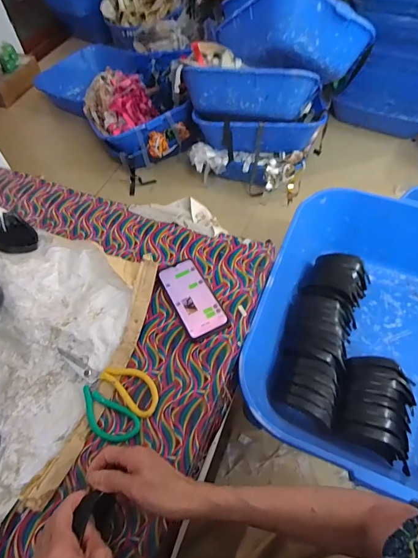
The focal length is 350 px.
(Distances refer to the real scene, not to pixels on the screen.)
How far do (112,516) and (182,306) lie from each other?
322 mm

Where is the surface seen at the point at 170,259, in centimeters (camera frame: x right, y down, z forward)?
(-7.5, -3.9, 67.9)

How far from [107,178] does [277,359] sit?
1.58 meters

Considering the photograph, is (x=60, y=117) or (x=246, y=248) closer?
(x=246, y=248)

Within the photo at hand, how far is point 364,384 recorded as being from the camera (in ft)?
2.23

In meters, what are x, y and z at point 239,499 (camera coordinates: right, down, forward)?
(0.035, 0.255, 0.398)

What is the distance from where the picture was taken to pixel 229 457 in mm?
1122

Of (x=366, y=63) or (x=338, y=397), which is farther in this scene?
(x=366, y=63)

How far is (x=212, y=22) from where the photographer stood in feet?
6.11

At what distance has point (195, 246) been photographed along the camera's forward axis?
701mm

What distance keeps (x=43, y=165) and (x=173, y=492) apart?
203.9cm

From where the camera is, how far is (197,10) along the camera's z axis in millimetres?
1879

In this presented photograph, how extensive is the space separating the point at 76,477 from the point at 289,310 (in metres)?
0.53

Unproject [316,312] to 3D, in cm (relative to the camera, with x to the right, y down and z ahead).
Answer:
(23.8, 7.3, 76.8)

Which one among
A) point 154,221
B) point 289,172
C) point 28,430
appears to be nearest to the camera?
point 28,430

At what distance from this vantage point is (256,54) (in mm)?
1444

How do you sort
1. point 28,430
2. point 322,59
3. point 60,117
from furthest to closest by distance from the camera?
point 60,117, point 322,59, point 28,430

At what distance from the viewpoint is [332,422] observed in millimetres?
643

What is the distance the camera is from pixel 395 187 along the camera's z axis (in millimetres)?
1826

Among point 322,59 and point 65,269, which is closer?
point 65,269

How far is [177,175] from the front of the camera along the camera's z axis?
1.94 meters

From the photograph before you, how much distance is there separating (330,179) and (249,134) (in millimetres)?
582

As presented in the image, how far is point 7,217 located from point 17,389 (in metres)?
0.38
